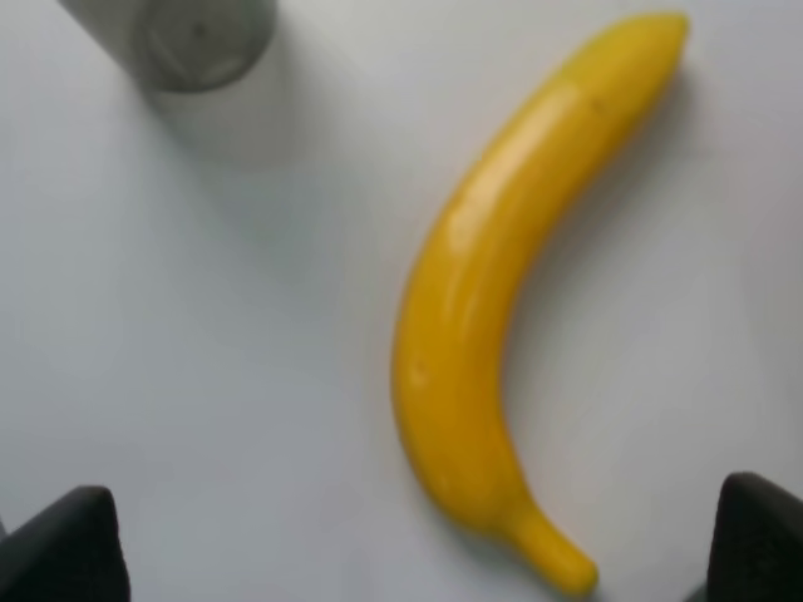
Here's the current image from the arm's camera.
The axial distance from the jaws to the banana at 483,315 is 115 mm.
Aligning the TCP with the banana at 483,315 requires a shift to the right.
